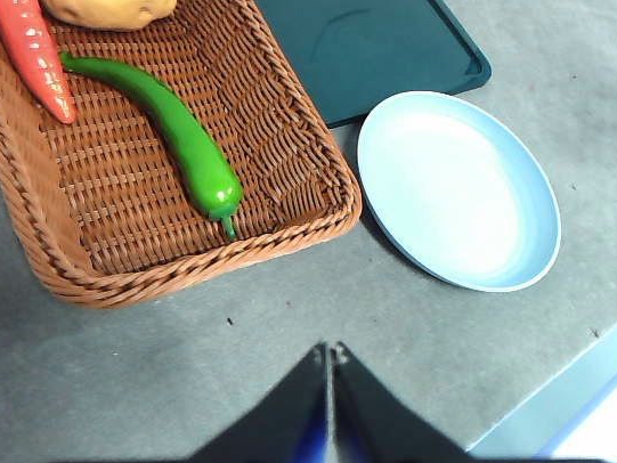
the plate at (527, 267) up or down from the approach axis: down
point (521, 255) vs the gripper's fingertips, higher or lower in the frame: higher
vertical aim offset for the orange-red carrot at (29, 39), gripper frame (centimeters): up 8.4
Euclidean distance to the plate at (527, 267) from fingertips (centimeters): 34.8
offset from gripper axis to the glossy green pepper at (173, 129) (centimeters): left 10.1 and up 3.0
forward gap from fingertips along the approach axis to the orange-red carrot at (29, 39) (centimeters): 23.4
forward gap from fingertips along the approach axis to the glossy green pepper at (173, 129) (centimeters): 22.7
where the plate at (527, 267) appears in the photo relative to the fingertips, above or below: above
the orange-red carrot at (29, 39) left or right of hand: left
